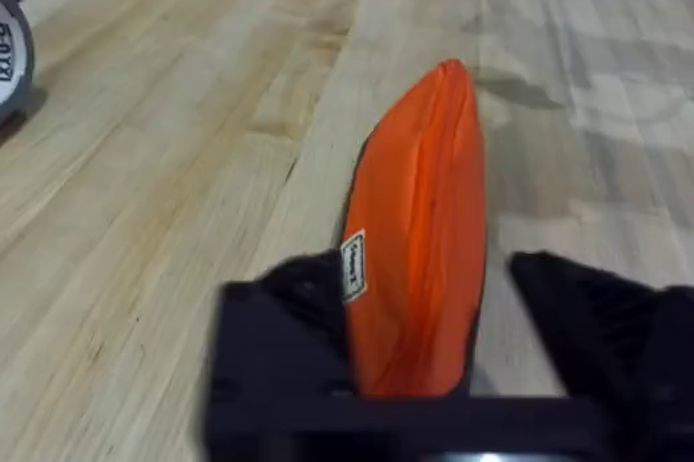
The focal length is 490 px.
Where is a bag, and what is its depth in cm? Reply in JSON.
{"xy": [422, 235], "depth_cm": 19.9}
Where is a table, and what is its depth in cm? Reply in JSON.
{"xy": [134, 222], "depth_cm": 30.5}
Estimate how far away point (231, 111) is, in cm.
39.1
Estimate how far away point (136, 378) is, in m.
0.240
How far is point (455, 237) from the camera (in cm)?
22.0
